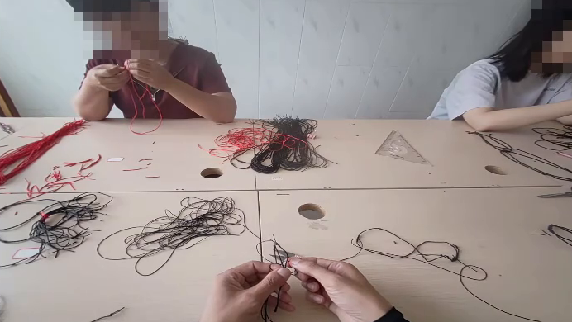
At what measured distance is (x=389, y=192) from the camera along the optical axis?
22.35 inches

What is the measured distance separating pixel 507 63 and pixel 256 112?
1403 mm

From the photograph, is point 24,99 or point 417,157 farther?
point 24,99

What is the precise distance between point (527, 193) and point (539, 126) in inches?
23.52

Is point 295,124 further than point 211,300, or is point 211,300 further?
point 295,124

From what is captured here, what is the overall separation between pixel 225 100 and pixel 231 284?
782 millimetres

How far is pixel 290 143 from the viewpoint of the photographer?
2.486ft

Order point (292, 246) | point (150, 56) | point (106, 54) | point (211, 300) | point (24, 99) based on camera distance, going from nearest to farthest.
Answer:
point (211, 300), point (292, 246), point (150, 56), point (106, 54), point (24, 99)

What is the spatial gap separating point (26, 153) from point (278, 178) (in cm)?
64.8

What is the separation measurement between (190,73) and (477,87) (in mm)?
975

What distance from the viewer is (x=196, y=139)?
2.511ft

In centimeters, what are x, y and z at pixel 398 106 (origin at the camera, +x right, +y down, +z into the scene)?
(80.0, -50.3, 204.2)

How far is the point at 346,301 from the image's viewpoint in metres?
0.25

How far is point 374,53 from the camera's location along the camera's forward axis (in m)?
1.77

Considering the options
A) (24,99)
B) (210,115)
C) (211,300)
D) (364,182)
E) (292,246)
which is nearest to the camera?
(211,300)

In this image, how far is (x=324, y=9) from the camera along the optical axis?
1.61 metres

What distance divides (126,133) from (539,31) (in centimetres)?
133.0

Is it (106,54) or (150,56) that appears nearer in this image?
(150,56)

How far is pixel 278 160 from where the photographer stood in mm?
669

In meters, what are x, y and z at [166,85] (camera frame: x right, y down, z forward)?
(-0.326, -0.267, 0.741)

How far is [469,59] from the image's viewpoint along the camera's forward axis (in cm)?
184.0

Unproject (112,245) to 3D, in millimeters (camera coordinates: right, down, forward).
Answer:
(-278, 179, 379)

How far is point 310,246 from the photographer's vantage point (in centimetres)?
40.0
